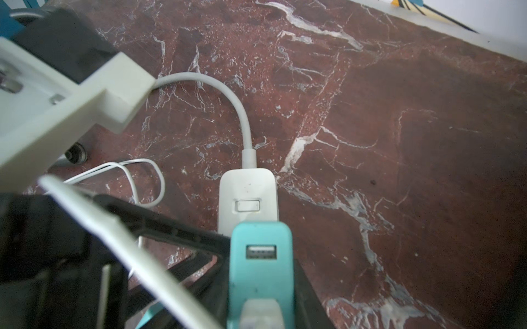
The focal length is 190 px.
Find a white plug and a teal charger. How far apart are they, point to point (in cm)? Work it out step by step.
White plug: pixel (247, 186), depth ≈ 12.8 cm
Teal charger: pixel (260, 265), depth ≈ 7.3 cm
Difference across the image ≈ 2.3 cm
Depth difference = 12.8 - 7.3 = 5.5 cm
Straight-line distance = sqrt(difference across the image^2 + depth difference^2) = sqrt(2.3^2 + 5.5^2) = 6.0 cm
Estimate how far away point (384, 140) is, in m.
0.150
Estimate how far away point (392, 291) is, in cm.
12.3
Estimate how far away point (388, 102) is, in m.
0.158
